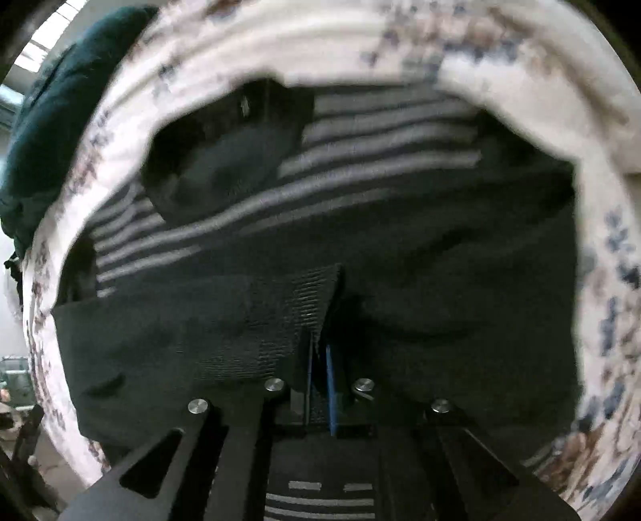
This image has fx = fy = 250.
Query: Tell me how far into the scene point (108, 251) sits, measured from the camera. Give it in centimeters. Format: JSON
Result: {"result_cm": 20.8}
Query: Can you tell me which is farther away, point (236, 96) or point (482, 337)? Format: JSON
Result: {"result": "point (236, 96)"}
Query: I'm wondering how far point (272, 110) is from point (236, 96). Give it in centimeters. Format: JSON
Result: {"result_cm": 4.2}
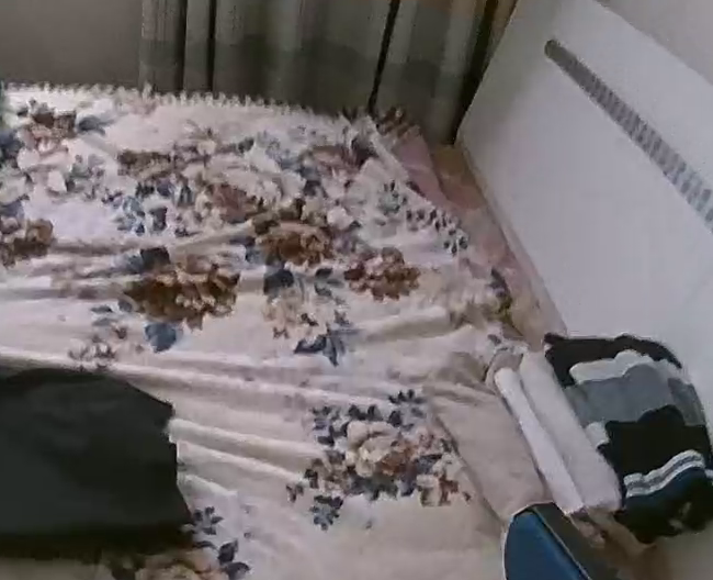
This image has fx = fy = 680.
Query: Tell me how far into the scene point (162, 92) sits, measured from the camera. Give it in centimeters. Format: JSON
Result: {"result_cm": 155.6}
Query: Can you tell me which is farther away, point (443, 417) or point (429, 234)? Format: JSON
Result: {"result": "point (429, 234)"}
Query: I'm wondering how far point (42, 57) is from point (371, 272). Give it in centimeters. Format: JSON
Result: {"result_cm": 109.3}
